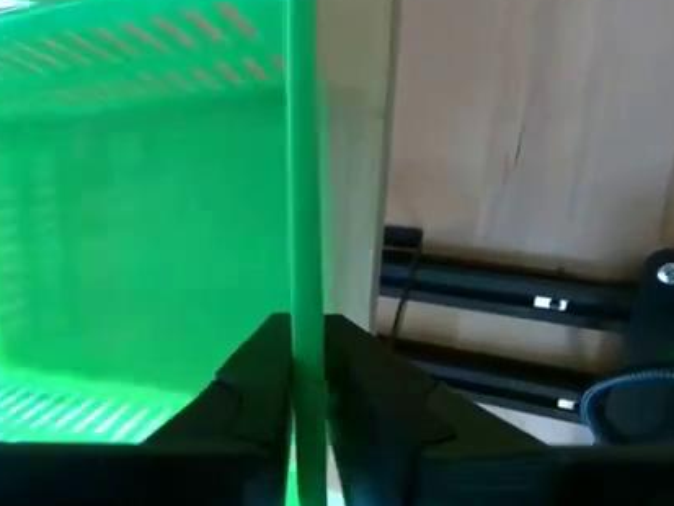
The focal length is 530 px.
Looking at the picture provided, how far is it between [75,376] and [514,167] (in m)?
0.219

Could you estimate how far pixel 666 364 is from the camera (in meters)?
0.250

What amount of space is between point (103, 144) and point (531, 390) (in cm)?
23.5

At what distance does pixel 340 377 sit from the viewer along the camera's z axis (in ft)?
0.286

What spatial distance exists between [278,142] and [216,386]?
0.094 meters

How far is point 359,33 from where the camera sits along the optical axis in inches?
5.09

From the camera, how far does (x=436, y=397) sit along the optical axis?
2.82 inches

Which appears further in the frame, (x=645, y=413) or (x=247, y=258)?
(x=645, y=413)

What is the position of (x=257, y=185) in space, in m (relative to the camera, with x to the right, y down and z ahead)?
(-0.024, -0.020, 0.155)

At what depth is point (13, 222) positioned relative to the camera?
18.0 centimetres

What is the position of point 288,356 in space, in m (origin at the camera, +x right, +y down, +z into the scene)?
(-0.008, 0.016, 0.084)

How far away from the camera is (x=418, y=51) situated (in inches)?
10.34

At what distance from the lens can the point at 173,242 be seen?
0.166 metres

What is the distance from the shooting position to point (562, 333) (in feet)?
0.911

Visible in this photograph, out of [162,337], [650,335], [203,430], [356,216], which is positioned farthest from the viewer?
[650,335]

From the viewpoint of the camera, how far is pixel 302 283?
86 millimetres

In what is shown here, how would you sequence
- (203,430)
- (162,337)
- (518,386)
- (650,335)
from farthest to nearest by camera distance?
1. (518,386)
2. (650,335)
3. (162,337)
4. (203,430)

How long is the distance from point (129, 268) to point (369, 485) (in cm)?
12.5

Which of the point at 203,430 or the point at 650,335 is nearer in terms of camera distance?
the point at 203,430

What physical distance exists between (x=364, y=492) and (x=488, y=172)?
0.222 meters

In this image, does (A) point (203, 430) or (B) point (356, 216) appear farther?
(B) point (356, 216)

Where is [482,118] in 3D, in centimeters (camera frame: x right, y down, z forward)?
(6.9, -6.5, 26.6)

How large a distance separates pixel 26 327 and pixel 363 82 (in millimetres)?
152
